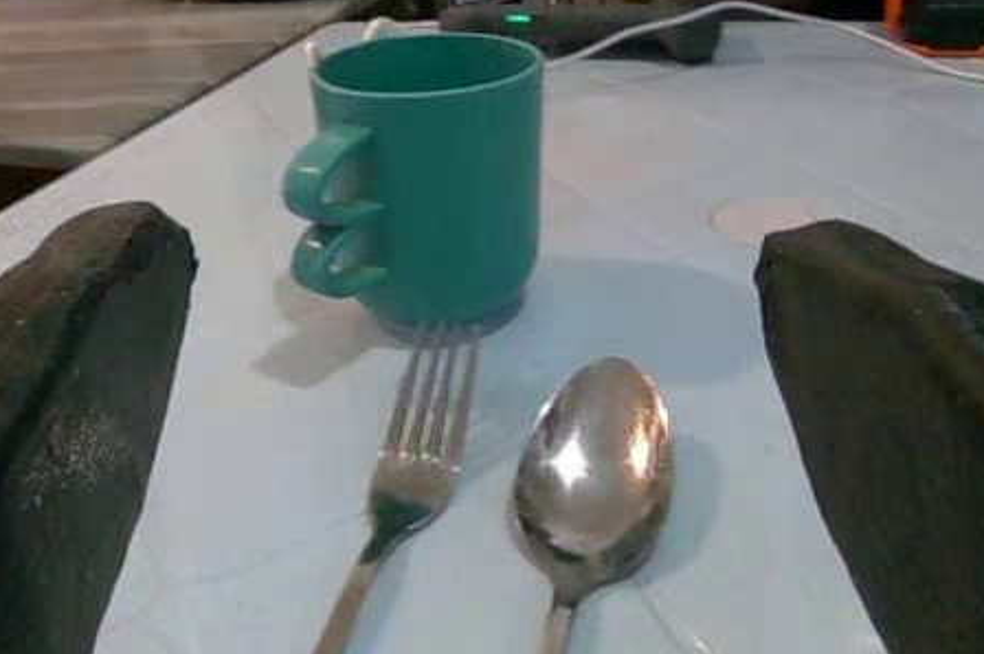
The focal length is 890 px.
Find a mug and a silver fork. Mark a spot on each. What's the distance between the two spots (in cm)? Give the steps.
Mug: at (416, 183), depth ≈ 27.3 cm
Silver fork: at (420, 457), depth ≈ 25.0 cm
Offset in the image plane ≈ 7.8 cm
Depth offset = 27.3 - 25.0 = 2.3 cm
Distance = √(offset in the image plane² + depth offset²) = √(7.8² + 2.3²) = 8.1 cm
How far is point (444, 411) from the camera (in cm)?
27.0
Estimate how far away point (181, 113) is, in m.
0.582
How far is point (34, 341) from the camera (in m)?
0.068
